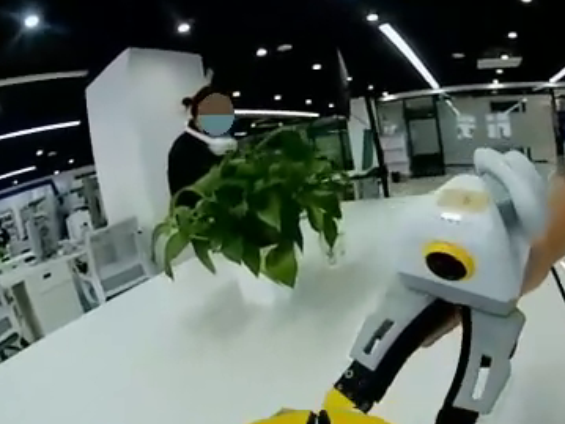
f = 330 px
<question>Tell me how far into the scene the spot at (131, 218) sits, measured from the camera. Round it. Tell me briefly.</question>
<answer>Approximately 2.6 metres.</answer>
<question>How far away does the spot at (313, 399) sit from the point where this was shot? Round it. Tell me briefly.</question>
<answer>About 0.4 metres from the camera.</answer>
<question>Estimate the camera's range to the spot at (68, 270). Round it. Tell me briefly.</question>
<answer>The depth is 2.1 metres.</answer>
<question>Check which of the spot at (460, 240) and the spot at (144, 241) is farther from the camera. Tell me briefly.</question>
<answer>The spot at (144, 241) is the more distant one.</answer>
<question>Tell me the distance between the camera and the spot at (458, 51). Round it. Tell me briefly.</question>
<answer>Roughly 4.5 metres from the viewpoint.</answer>
